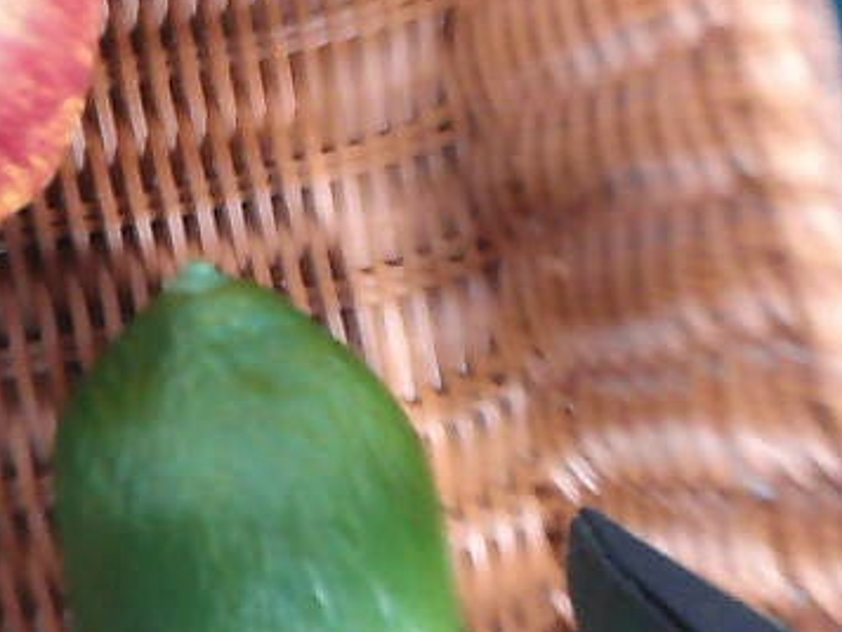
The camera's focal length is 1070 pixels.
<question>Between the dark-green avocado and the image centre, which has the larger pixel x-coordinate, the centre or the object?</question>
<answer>the centre</answer>
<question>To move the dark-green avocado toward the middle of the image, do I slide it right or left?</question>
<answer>right</answer>
